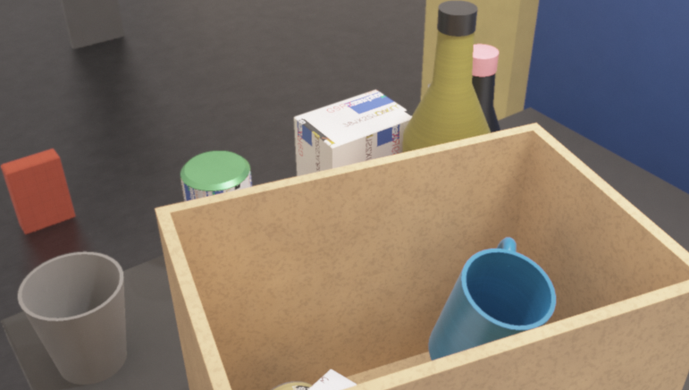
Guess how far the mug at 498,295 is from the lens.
Roughly 23.0 inches
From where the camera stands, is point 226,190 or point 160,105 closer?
Point 226,190
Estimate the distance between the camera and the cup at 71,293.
Roughly 27.5 inches
